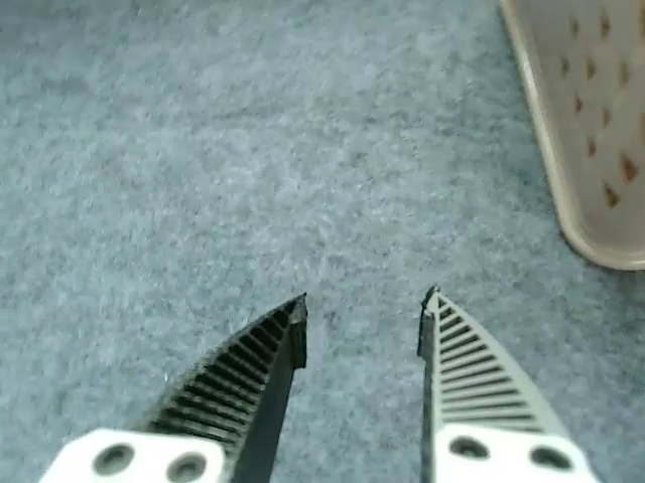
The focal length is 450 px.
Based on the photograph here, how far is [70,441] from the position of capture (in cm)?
16.6

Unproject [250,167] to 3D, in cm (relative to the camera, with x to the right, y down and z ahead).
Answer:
(-3.0, -3.1, 19.2)

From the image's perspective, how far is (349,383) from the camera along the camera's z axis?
0.152m

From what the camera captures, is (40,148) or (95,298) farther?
(40,148)

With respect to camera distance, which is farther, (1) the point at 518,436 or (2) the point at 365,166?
(2) the point at 365,166

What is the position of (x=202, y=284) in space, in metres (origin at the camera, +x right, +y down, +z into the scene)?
(-0.047, 0.017, 0.177)

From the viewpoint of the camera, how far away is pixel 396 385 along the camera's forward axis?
0.149 meters

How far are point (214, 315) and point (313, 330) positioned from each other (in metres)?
0.039

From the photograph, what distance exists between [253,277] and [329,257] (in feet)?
0.099

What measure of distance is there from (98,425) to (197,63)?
16.3 centimetres

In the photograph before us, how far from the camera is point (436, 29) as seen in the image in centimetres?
19.6

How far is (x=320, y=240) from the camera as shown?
173 mm

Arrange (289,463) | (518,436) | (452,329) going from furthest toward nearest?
(289,463), (452,329), (518,436)

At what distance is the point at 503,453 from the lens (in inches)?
2.89

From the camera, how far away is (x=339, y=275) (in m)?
0.167

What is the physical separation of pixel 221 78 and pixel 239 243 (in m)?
0.084

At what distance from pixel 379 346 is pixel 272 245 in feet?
0.185

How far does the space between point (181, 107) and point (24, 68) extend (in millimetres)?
107

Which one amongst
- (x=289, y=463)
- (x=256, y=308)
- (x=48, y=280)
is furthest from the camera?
(x=48, y=280)

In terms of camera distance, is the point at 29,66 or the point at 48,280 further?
the point at 29,66

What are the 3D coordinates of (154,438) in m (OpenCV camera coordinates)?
(-0.028, 0.033, 0.077)

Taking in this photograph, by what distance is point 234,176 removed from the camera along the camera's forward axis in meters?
0.192

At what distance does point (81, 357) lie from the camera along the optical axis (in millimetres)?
177
